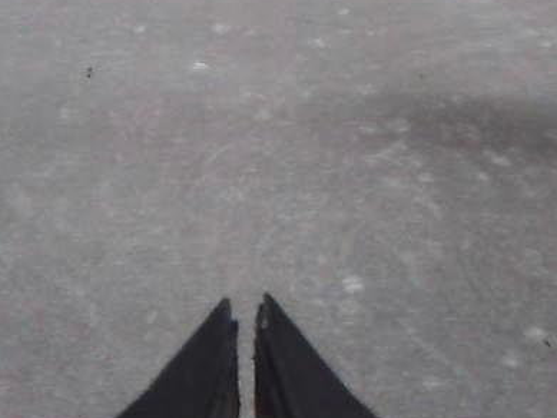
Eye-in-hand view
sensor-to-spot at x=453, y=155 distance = 391 millimeters
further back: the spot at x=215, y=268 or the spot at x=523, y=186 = the spot at x=523, y=186
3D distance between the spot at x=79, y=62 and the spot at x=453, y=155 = 269 millimeters
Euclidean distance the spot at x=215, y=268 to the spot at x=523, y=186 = 182 millimeters
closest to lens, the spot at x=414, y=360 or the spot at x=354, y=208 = the spot at x=414, y=360
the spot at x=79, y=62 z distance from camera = 462 millimeters
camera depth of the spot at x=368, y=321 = 280 millimeters
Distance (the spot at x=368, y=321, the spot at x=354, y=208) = 78 millimeters
